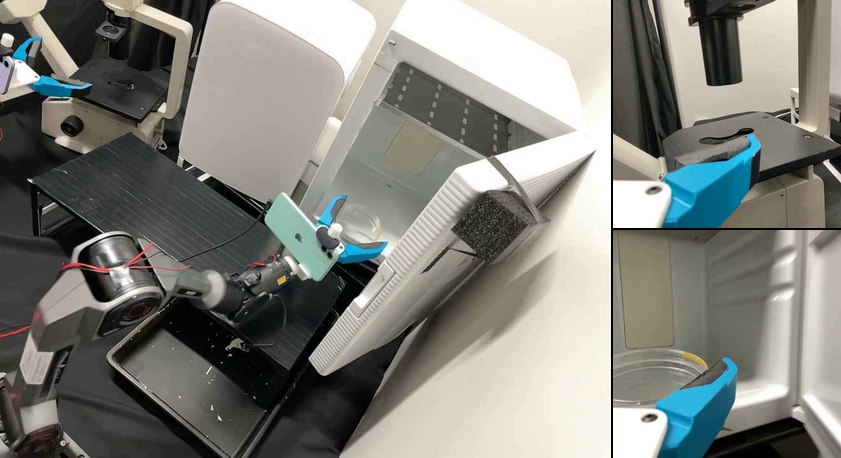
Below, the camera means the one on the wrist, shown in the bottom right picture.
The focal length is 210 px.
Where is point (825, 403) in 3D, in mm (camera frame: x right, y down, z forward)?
(104, 62, 233)

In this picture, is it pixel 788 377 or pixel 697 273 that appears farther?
pixel 697 273

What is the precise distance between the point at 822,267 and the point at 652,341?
0.348 m

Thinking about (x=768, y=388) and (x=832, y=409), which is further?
(x=768, y=388)

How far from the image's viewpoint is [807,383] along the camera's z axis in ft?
0.881

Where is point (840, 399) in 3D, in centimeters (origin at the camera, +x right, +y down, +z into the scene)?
(10.5, 5.1, 20.4)

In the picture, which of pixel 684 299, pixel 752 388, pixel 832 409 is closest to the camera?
pixel 832 409

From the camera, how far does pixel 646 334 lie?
1.465 ft

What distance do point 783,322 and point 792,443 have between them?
6.52 inches

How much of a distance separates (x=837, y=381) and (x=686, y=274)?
1.227ft

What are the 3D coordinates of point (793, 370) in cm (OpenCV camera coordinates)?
(9.0, 3.7, 29.8)

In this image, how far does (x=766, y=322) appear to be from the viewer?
1.093ft

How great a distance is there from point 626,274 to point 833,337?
39.0cm

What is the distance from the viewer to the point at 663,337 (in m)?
0.462

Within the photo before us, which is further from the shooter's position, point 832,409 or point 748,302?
point 748,302

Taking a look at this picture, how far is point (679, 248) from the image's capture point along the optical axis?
0.456 m

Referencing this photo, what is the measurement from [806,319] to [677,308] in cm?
29.1

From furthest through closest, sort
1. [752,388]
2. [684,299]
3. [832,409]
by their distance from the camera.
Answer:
[684,299]
[752,388]
[832,409]

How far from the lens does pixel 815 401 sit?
0.250 metres

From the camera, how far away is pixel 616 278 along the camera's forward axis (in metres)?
0.414

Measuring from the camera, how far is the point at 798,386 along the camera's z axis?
302mm

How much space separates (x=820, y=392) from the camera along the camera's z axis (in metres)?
0.246

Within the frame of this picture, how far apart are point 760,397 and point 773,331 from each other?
0.099m
